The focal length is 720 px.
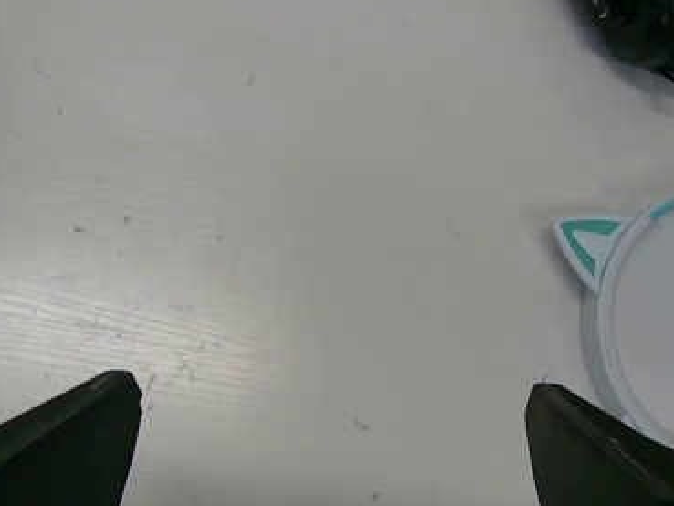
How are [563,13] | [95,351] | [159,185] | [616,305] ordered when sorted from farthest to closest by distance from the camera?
[563,13], [616,305], [159,185], [95,351]

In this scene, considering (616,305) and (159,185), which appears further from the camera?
(616,305)

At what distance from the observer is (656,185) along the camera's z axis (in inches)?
18.45

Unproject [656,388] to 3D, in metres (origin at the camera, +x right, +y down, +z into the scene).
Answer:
(0.200, 0.084, 0.436)

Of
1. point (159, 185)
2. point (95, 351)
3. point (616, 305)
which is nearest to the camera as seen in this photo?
point (95, 351)

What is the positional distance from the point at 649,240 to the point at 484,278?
11.7 cm

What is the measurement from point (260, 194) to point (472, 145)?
0.448 ft

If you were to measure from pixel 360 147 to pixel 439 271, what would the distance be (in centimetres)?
8.8

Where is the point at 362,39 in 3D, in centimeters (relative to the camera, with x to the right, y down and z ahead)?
(1.6, -13.2, 45.6)

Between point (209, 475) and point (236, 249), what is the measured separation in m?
0.126

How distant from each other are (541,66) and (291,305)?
0.751 feet

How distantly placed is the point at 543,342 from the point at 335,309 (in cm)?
12.9

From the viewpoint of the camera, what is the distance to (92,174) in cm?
40.8

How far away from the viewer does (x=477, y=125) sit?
0.456m

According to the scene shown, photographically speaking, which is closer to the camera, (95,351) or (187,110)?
(95,351)

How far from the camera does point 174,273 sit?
1.322 ft

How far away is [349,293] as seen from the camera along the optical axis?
1.368 feet

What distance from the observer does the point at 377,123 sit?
0.445 metres

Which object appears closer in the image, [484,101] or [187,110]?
[187,110]

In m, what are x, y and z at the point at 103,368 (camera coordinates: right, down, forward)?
(-0.125, 0.062, 0.385)

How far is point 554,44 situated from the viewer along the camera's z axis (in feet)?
1.573

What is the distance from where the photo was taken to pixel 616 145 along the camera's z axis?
47.0 cm

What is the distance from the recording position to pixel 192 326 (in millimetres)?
398
